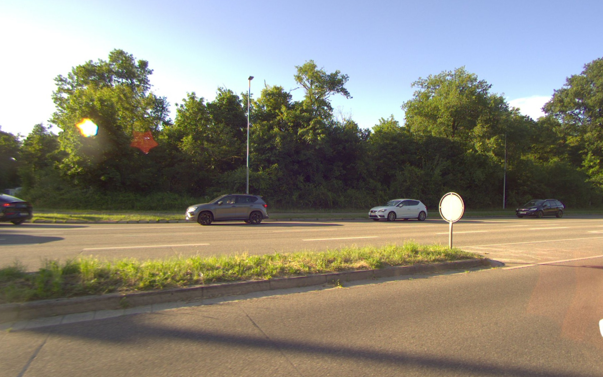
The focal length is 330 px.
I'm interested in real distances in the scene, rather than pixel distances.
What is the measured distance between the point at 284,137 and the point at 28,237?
73.7 ft

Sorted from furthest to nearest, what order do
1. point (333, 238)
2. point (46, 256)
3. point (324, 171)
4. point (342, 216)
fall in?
1. point (324, 171)
2. point (342, 216)
3. point (333, 238)
4. point (46, 256)

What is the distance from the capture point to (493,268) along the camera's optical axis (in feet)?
22.3

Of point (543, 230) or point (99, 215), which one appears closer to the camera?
point (543, 230)

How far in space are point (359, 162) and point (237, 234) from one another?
77.8ft

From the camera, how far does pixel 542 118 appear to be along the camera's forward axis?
180ft

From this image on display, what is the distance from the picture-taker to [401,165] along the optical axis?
33275 millimetres

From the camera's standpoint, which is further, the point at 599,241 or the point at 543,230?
the point at 543,230

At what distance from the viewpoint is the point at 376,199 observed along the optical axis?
104 feet

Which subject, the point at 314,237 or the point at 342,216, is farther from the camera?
the point at 342,216

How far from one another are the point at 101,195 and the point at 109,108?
6.53m

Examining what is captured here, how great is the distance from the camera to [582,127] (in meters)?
50.9

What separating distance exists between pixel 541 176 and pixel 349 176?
2676 centimetres

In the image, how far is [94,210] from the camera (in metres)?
22.2

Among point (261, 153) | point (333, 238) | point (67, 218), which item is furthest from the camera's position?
point (261, 153)

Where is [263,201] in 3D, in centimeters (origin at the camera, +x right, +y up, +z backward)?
(-210, -71, -1789)

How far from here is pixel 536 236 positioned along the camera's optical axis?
39.3 feet

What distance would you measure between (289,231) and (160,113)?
126ft

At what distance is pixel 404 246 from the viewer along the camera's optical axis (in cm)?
730

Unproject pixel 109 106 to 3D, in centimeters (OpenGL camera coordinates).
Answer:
(-1470, 600, -2490)

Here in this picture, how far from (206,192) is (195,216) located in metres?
12.5

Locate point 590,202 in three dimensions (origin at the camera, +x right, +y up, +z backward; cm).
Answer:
(4092, -190, -4641)

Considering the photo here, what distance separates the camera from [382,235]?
11742mm
